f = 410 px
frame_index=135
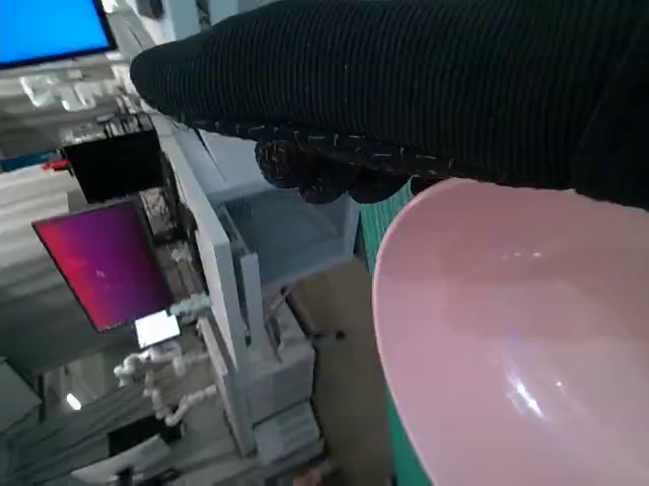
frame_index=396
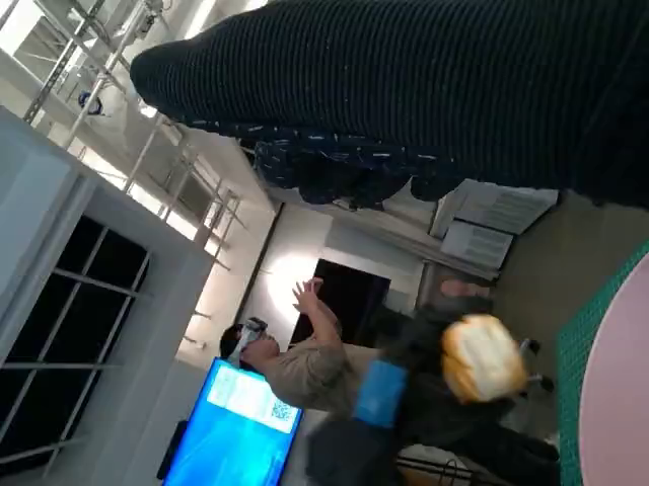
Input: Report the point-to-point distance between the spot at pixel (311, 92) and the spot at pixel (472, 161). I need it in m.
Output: around 0.039 metres
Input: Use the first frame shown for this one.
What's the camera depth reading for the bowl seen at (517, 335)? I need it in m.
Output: around 0.186 metres
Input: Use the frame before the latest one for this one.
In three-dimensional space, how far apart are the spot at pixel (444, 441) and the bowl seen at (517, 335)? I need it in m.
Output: around 0.060 metres
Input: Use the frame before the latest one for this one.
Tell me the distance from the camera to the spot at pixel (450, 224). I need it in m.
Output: around 0.155 metres
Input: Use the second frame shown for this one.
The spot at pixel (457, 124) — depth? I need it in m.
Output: around 0.085 metres
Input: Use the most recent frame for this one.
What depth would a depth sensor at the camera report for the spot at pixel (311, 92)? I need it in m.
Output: around 0.092 metres
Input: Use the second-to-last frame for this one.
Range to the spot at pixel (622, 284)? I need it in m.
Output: around 0.141 metres
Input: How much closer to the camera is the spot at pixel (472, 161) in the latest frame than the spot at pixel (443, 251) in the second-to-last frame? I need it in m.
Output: 0.084 metres
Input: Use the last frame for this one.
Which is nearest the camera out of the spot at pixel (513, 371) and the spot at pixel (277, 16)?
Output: the spot at pixel (277, 16)
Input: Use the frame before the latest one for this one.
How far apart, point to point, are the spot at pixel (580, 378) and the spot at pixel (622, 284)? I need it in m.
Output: around 0.052 metres
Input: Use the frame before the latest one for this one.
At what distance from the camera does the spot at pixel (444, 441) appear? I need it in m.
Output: around 0.190 metres
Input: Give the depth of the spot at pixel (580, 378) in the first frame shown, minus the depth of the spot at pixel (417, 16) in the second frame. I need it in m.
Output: 0.085 metres
